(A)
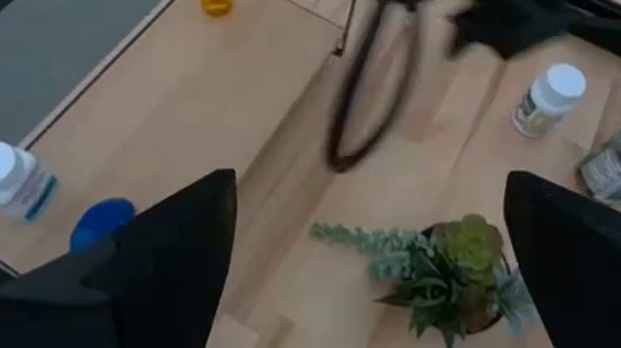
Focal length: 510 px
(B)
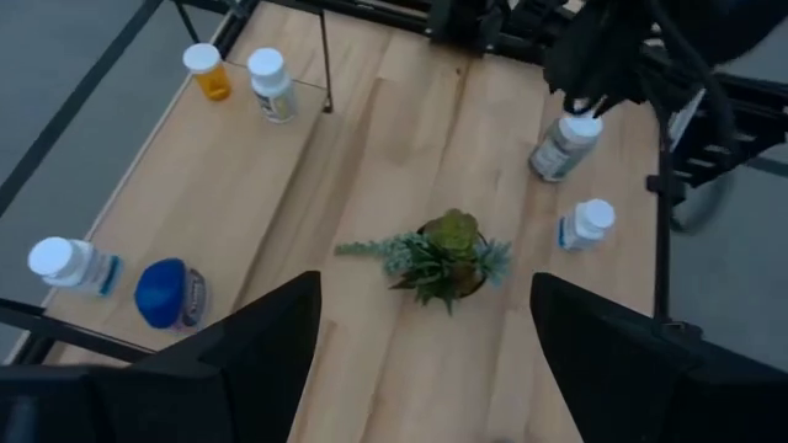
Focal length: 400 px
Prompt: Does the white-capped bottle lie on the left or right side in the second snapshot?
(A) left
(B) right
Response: A

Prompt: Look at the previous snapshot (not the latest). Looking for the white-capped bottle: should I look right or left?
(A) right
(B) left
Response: B

